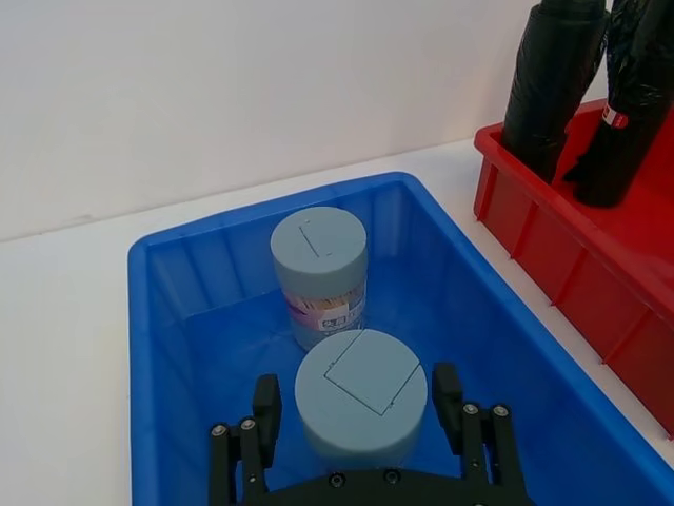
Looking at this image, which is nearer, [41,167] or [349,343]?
[349,343]

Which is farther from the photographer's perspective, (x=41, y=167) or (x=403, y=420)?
(x=41, y=167)

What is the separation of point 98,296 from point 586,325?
324 mm

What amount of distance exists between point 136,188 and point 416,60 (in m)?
0.259

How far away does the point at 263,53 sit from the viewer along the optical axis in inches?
12.13

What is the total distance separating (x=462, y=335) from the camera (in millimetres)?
235

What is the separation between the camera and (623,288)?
0.704 ft

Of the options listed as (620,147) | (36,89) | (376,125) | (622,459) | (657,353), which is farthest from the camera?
(376,125)

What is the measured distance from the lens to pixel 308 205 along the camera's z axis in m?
0.249

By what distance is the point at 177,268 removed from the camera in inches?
9.34

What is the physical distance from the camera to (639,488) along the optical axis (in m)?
0.142

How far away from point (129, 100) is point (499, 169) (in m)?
0.267

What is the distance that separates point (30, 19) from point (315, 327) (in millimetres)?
255

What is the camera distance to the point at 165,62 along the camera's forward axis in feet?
0.953

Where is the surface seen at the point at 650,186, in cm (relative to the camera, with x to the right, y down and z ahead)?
(26.5, -5.2, 34.9)

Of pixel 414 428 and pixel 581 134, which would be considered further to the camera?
pixel 581 134

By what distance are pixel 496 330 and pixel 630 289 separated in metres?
0.071

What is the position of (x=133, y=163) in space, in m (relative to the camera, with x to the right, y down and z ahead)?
(-0.165, -0.067, 0.330)

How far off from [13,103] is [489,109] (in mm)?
395

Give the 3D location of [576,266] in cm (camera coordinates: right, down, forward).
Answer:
(13.9, 1.1, 24.1)

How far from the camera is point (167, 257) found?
0.755ft

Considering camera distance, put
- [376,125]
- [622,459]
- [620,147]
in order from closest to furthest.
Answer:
[622,459], [620,147], [376,125]

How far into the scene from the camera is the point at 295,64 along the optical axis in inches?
12.65
